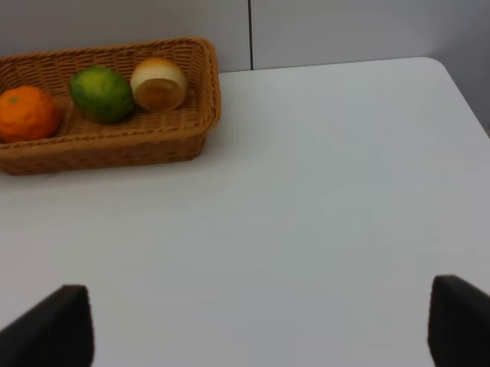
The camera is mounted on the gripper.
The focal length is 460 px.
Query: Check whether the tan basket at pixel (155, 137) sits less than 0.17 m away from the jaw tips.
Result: No
